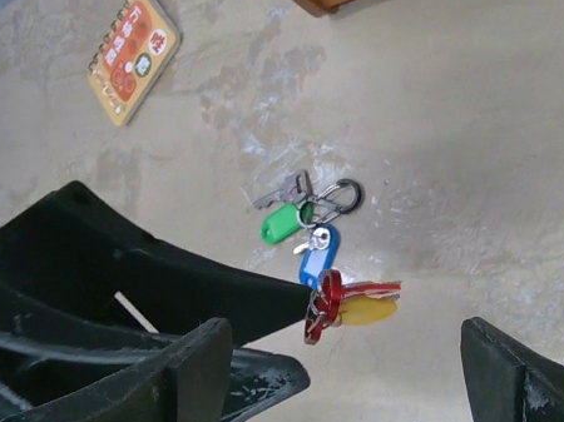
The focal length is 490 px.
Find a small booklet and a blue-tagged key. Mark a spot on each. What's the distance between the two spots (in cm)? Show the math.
Small booklet: at (142, 40), depth ≈ 44.4 cm
Blue-tagged key: at (320, 249), depth ≈ 34.5 cm
Difference in the image plane ≈ 25.8 cm
Depth difference = 44.4 − 34.5 = 9.9 cm
Distance = √(difference in the image plane² + depth difference²) = √(25.8² + 9.9²) = 27.6 cm
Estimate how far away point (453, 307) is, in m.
0.298
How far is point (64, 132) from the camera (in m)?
0.528
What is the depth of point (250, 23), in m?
0.388
